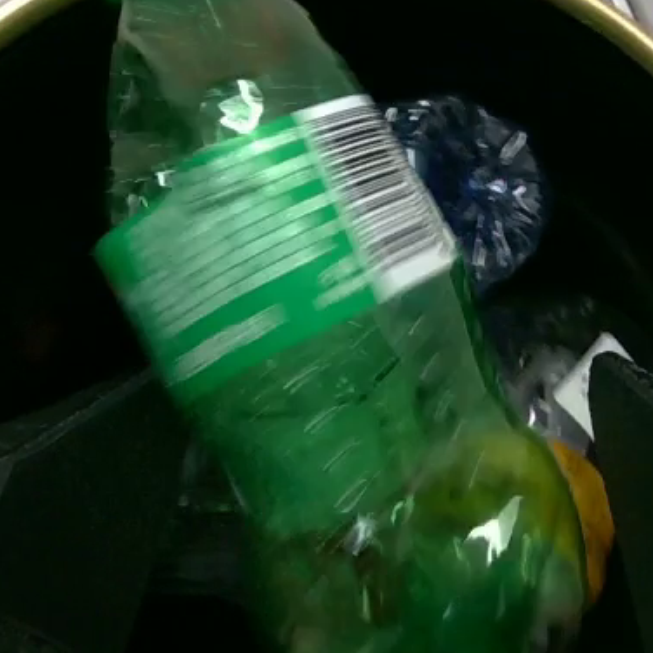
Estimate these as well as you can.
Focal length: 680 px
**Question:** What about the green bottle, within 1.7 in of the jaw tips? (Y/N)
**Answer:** N

